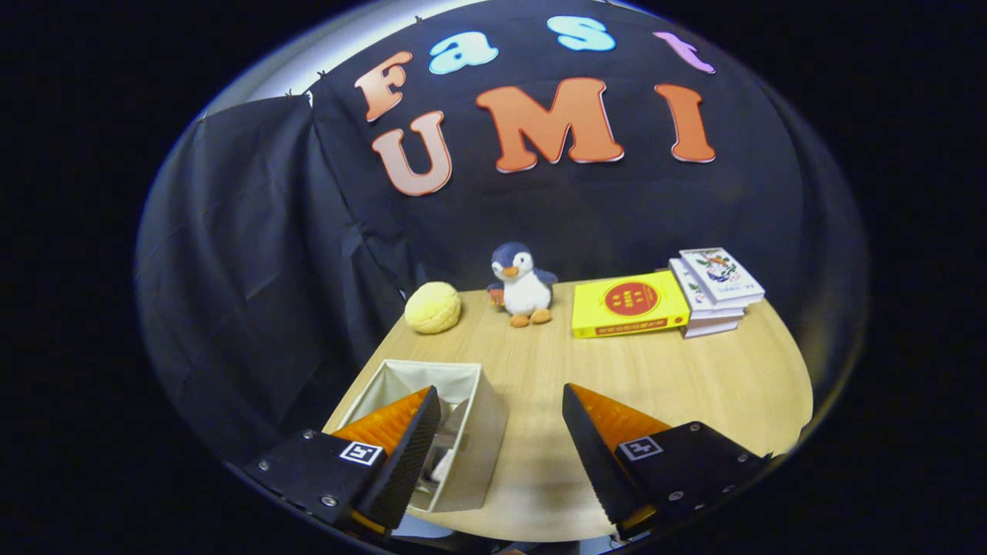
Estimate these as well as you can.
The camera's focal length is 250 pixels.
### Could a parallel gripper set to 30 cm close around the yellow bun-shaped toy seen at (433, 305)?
yes

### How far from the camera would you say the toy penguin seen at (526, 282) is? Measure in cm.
The toy penguin seen at (526, 282) has a depth from the camera of 58.7 cm.

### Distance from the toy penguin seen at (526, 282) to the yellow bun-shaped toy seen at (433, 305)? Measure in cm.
Measured in 3D, the distance from the yellow bun-shaped toy seen at (433, 305) to the toy penguin seen at (526, 282) is 24.4 cm.

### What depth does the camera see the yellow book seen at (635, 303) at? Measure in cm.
Measured from the camera, the yellow book seen at (635, 303) is 50.0 cm away.

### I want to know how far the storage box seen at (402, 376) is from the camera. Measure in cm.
In camera coordinates, the storage box seen at (402, 376) has a depth of 38.7 cm.

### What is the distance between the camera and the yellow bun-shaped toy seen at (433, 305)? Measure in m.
Seen from the camera, the yellow bun-shaped toy seen at (433, 305) lies at a depth of 0.630 m.

